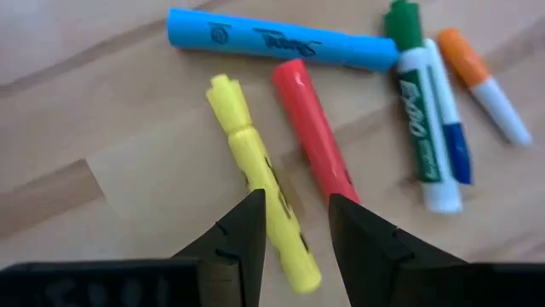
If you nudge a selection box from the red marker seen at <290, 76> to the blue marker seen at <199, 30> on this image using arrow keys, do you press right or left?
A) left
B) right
A
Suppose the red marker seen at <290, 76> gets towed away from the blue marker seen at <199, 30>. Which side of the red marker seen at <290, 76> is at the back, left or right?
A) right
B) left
B
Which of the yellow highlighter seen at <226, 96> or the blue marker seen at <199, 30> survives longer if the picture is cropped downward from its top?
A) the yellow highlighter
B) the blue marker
A
